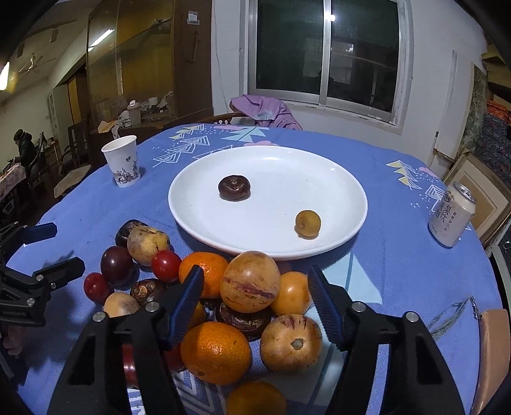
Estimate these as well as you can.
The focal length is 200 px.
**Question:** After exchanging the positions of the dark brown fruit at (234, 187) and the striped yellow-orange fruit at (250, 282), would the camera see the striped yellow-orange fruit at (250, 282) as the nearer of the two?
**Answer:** no

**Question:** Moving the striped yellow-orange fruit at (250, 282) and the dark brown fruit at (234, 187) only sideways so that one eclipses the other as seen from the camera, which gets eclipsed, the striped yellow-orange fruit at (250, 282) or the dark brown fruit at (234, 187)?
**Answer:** the dark brown fruit

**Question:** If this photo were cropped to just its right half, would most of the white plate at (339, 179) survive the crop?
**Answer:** yes

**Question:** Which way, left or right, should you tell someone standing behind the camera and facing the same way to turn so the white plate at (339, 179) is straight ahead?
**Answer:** right

